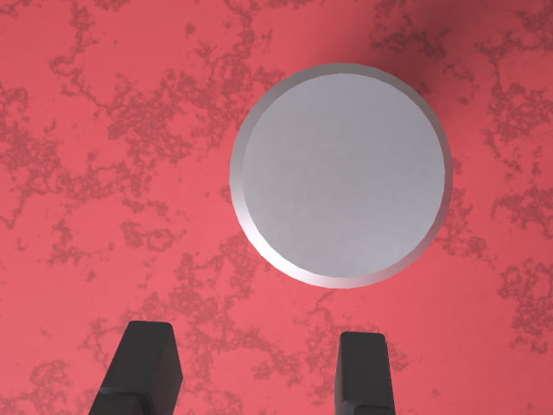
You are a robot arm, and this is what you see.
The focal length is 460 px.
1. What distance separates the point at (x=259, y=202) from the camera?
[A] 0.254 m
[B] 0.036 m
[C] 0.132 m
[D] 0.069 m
C
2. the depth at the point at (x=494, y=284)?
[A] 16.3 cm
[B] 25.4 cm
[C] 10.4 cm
B
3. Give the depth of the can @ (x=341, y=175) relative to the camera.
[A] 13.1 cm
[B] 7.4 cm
A
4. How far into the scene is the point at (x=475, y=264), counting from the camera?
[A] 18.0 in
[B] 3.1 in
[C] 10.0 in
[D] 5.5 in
C
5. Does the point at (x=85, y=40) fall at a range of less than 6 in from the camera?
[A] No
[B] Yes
A
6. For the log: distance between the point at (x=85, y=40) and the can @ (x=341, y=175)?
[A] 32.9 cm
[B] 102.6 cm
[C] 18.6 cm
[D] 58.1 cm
C
